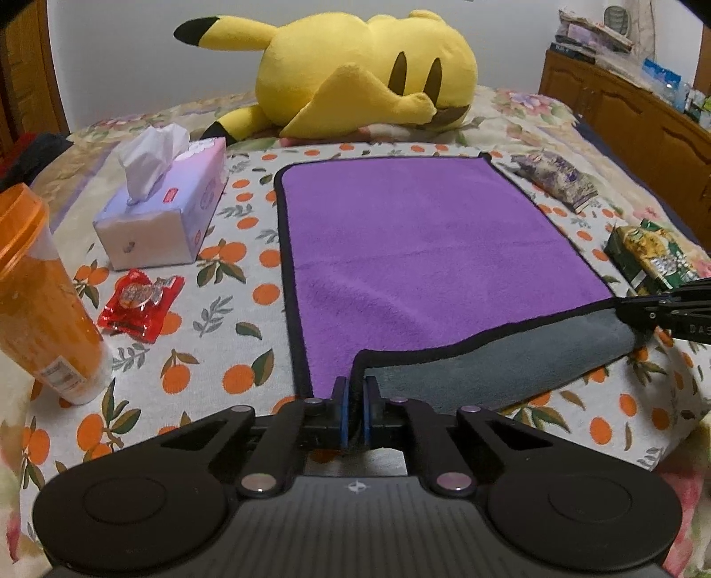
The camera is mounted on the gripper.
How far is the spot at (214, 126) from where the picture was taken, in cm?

45.3

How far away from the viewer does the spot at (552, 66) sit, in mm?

1212

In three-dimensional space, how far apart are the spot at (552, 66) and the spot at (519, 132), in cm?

133.0

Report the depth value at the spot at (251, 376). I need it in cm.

19.1

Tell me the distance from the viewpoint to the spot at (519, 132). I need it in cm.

59.7

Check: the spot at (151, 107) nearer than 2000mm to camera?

yes

